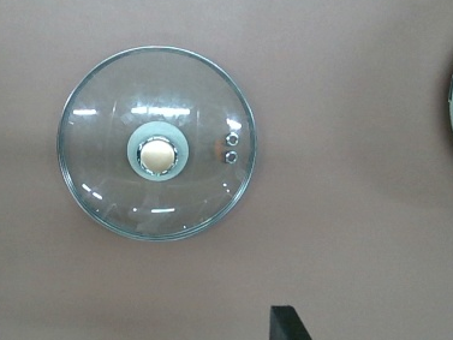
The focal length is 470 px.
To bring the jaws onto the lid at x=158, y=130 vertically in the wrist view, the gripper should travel 42 mm up.
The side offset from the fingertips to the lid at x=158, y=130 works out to 3 mm right.
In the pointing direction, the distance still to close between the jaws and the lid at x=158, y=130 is 372 mm.
